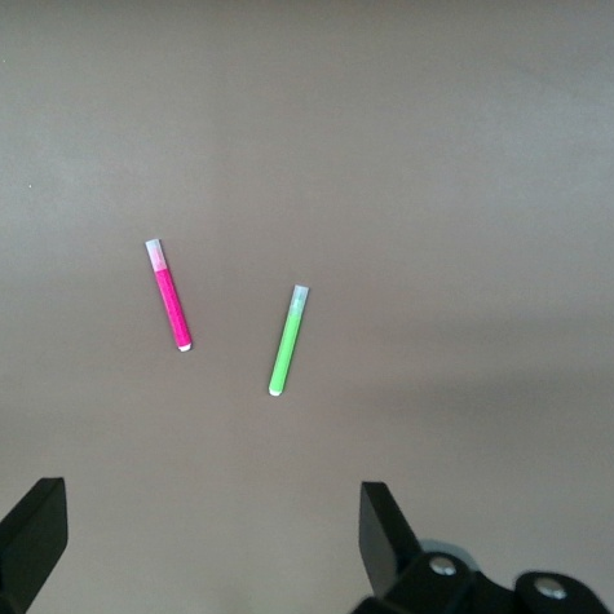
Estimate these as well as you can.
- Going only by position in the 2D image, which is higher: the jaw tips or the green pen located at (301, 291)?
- The green pen located at (301, 291)
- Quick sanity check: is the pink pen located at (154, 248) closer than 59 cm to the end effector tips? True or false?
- True
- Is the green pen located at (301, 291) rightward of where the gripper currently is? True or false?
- True
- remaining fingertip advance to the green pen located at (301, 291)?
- 40.9 cm
